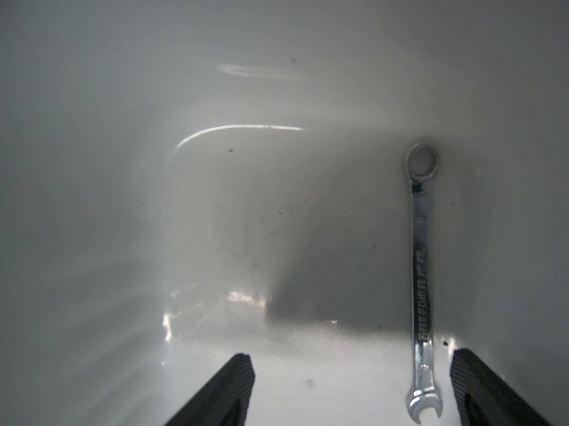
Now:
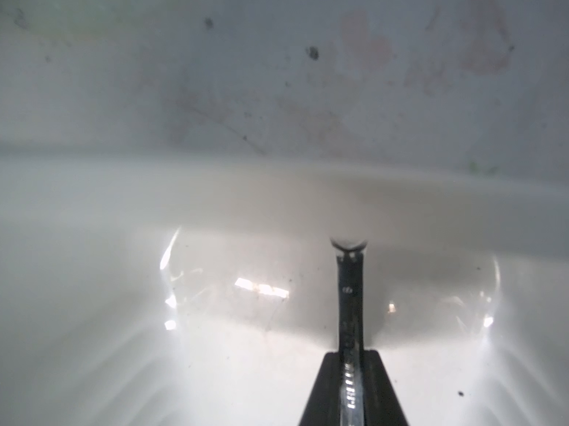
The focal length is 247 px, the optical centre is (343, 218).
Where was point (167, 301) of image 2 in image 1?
[163, 236]
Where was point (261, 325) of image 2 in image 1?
[252, 263]
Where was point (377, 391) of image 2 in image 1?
on the gripper
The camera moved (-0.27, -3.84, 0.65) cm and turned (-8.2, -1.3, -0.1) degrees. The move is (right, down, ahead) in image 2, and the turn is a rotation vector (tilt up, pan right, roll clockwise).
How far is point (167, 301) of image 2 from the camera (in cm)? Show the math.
Same point in image 1: (163, 236)
Lens distortion: small
Corrected for the turn = (163, 236) rotated by (8.2, 1.3, 0.1) degrees = (171, 200)
Shift in y = 200 − 301 = -101 px
Pixels from centre = 200 − 218 = -18 px
Depth = (focal length × move down − pixels from centre × move ahead) ÷ shift = (247 × (-3.84) − (-18) × 0.65) ÷ (-101) = (-948.48 − (-11.7)) ÷ (-101) = -936.78 ÷ (-101) = 9.3 cm
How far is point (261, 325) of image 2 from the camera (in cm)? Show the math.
Same point in image 1: (252, 263)
Lens distortion: small, but non-square pixels can throw off triangulation
Estimated depth ≈ 10.1 cm
